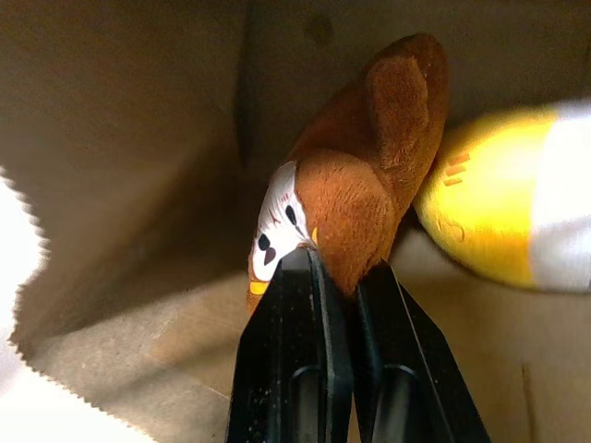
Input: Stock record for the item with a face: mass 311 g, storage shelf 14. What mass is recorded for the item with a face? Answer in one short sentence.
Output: Its recorded mass is 311 g.
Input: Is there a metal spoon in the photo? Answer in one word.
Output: No
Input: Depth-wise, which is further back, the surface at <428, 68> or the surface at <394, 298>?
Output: the surface at <428, 68>
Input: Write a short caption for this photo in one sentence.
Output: A black gripper reaches for a brown plush toy with a white face inside what looks like a paper bag.
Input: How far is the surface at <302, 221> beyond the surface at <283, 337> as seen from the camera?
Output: 2.3 cm
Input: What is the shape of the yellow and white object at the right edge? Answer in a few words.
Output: Rounded, like an egg
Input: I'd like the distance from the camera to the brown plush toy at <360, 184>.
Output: 8.3 cm
